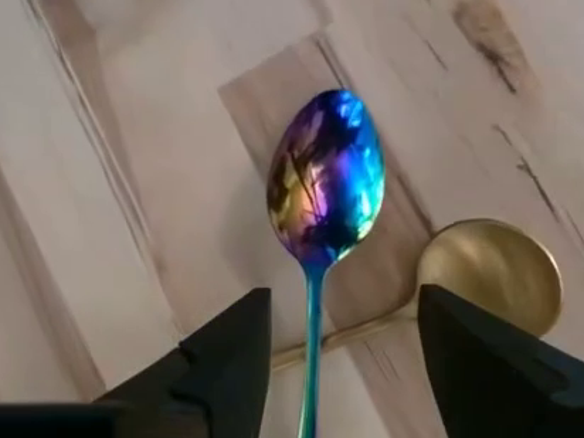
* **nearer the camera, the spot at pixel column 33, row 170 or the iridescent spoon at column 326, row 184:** iridescent spoon at column 326, row 184
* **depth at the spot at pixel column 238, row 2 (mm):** 151
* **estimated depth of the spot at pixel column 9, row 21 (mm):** 169
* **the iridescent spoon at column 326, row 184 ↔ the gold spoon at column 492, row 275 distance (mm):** 57
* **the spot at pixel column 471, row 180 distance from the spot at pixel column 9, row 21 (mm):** 171
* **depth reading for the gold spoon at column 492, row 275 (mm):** 136
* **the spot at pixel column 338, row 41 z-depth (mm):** 145
